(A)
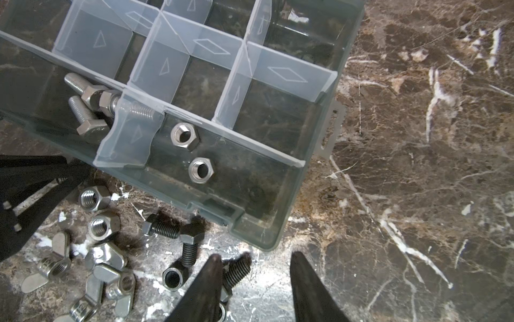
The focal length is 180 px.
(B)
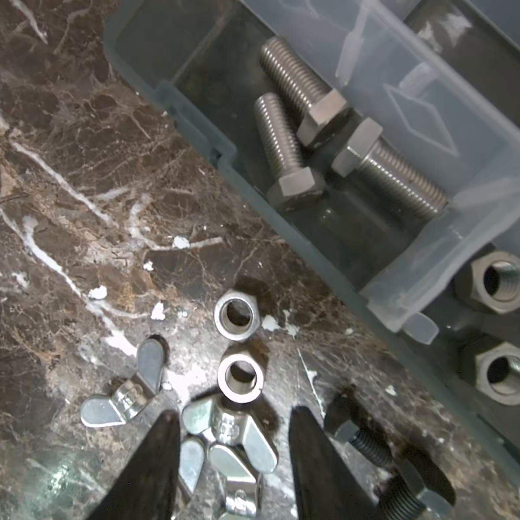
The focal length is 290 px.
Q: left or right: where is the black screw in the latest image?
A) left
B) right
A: B
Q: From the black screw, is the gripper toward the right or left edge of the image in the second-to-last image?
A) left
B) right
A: B
